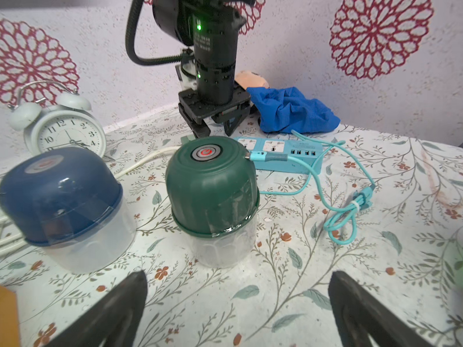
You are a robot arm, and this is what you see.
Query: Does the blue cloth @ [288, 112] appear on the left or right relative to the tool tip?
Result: Right
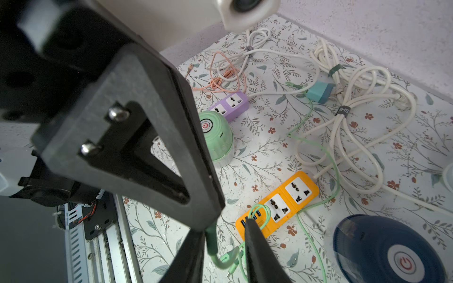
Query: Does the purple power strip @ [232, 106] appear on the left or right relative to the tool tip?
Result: Right
